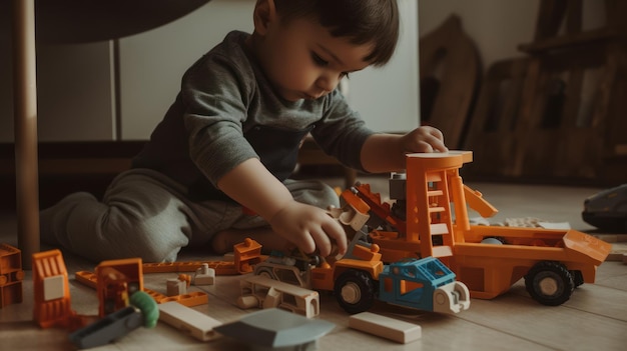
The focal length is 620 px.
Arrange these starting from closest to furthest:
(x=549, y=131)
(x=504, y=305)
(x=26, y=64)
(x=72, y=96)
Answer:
1. (x=504, y=305)
2. (x=26, y=64)
3. (x=72, y=96)
4. (x=549, y=131)

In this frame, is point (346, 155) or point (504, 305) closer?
point (504, 305)

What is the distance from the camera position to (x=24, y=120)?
802 millimetres

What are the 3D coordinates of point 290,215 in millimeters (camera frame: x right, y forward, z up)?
(-23, 630, -41)

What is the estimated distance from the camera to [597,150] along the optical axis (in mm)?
2029

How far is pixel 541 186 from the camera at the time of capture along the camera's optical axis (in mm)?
2082

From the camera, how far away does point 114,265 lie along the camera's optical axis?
0.55 meters

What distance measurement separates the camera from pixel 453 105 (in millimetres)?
2688

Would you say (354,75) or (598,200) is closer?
(598,200)

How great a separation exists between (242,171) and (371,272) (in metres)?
0.19

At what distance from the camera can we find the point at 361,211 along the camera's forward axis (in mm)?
684

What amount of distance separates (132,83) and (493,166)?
1512 mm

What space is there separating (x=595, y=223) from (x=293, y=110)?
57cm

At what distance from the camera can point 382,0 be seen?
77 centimetres

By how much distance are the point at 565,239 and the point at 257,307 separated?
0.32 metres

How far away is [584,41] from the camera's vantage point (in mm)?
2131

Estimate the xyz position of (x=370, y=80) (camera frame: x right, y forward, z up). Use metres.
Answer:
(0.15, 1.64, 0.25)

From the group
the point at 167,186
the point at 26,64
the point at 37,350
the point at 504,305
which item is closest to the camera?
the point at 37,350

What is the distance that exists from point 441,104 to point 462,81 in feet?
0.45

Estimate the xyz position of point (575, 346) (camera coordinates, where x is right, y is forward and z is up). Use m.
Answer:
(0.22, 0.51, -0.14)

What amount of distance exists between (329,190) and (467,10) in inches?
77.0

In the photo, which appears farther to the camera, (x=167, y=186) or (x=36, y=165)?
(x=167, y=186)

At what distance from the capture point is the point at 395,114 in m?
1.70
